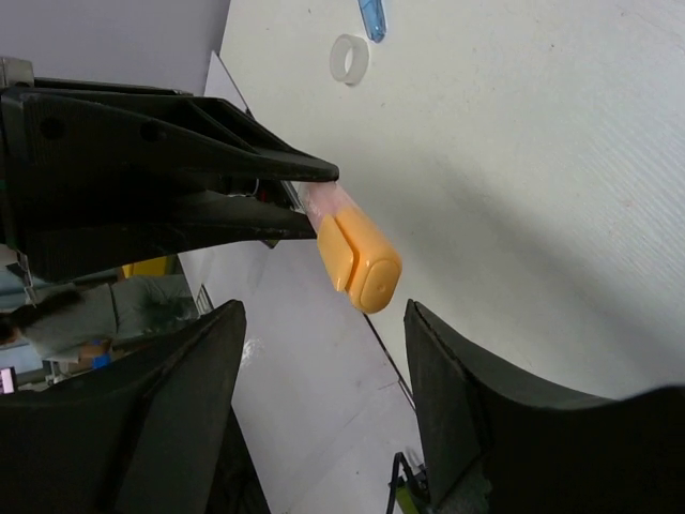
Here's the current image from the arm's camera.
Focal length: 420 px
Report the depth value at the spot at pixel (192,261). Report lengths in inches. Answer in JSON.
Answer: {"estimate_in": 44.1}
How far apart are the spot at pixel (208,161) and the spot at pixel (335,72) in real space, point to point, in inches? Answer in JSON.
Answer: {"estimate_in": 15.4}
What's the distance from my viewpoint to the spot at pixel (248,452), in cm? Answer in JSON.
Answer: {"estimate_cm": 95.6}
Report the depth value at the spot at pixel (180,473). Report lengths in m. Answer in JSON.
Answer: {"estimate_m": 0.090}
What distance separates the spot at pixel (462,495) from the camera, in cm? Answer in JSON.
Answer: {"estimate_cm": 8.0}
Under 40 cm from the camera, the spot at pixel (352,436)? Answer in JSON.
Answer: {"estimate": false}
